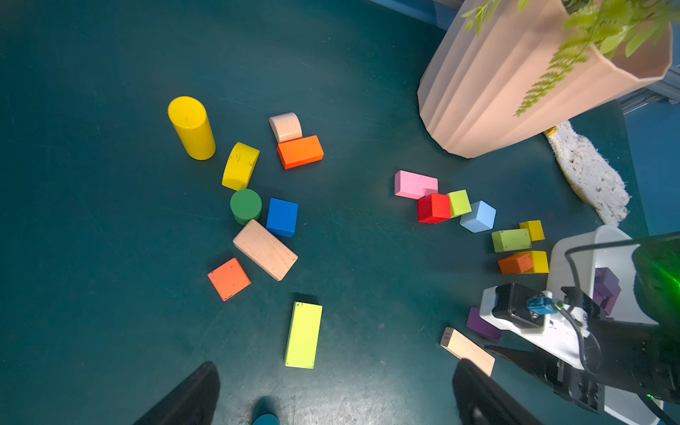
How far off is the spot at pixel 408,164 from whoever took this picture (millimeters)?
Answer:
About 341 millimeters
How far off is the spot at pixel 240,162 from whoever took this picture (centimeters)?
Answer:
About 25.8 centimeters
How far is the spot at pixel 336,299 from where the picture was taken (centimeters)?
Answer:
About 27.8 centimeters
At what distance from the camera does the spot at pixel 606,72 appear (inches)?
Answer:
About 7.6 inches
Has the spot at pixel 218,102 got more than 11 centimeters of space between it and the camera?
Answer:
Yes
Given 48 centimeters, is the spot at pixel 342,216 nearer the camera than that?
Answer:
Yes
